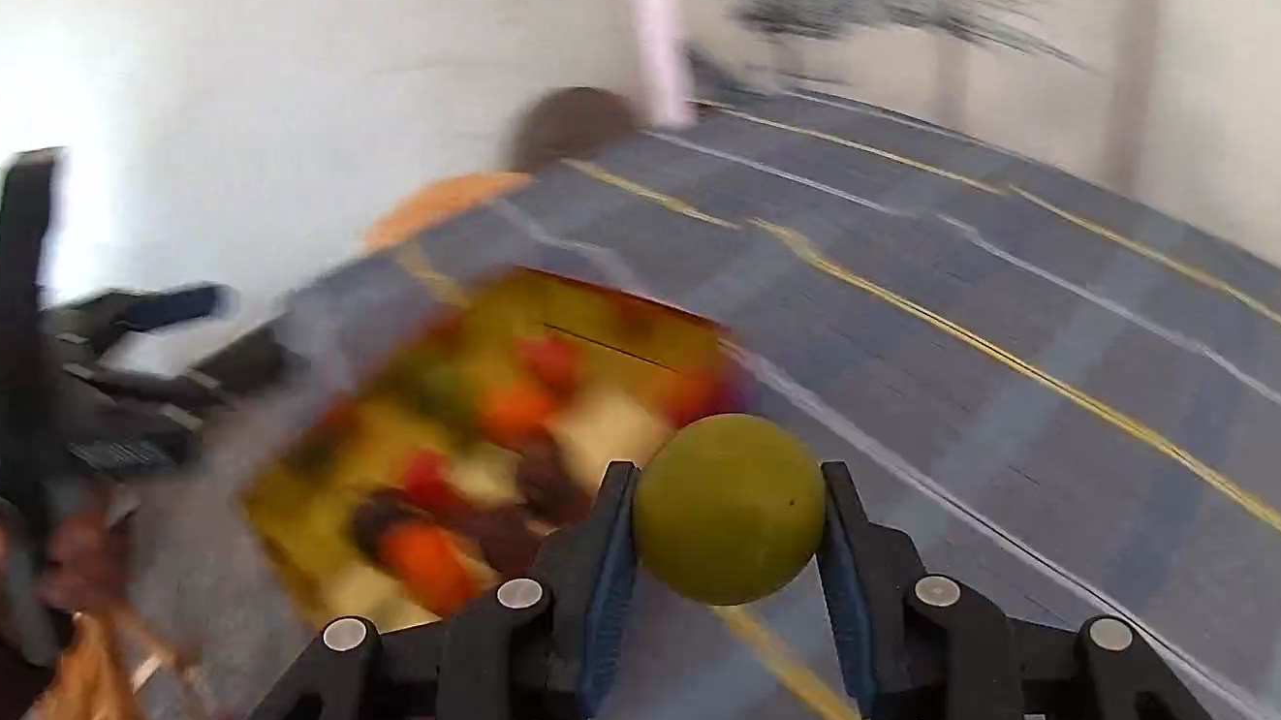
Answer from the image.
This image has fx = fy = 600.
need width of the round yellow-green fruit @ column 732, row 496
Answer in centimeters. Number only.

3.3

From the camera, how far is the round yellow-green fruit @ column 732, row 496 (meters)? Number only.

0.096

